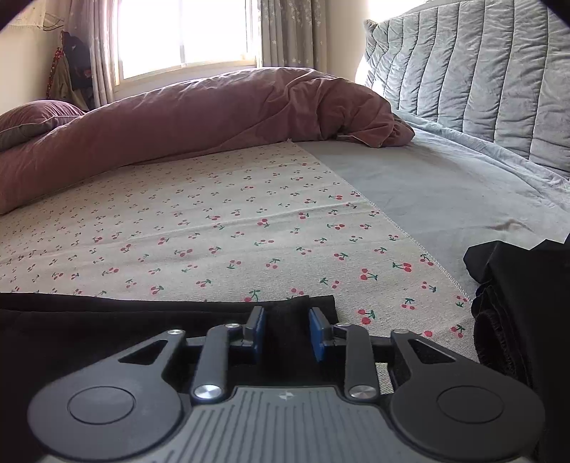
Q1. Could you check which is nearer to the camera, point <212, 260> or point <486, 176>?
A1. point <212, 260>

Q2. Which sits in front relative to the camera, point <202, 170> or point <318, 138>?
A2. point <202, 170>

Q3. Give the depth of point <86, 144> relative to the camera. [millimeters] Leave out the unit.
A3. 459

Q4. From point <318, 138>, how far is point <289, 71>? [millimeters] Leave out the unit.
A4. 253

